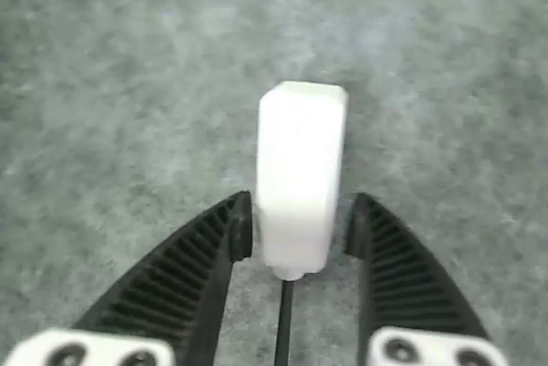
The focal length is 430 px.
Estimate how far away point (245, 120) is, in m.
0.14
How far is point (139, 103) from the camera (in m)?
0.14
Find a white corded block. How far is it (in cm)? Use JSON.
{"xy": [301, 115], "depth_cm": 11.3}
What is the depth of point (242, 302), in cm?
14.7
